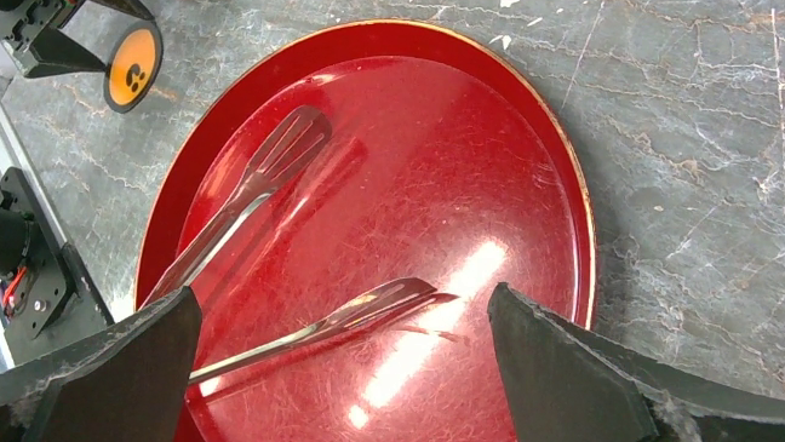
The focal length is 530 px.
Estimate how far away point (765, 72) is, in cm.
22.2
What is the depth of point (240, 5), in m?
0.419
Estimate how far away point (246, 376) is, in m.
0.333
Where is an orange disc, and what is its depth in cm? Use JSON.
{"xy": [135, 63], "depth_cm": 47.7}
